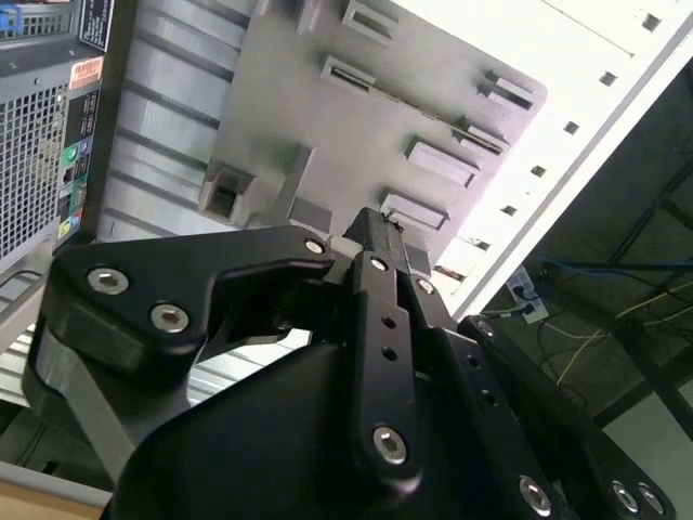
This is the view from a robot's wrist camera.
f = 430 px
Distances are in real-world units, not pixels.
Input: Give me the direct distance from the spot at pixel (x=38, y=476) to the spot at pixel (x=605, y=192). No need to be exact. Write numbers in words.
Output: One hundred fifty-seven centimetres
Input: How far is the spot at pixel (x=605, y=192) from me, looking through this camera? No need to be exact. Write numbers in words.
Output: One hundred nineteen centimetres
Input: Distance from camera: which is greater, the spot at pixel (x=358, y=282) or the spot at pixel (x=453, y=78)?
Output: The spot at pixel (x=453, y=78)
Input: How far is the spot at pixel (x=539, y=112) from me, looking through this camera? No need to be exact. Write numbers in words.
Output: Thirty-three centimetres
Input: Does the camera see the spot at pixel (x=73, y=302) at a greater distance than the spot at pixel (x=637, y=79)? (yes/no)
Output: No
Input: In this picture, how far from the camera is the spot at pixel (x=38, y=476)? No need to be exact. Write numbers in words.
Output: Ninety-three centimetres
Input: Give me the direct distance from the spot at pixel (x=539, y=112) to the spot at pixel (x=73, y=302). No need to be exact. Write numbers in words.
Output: Thirty-five centimetres
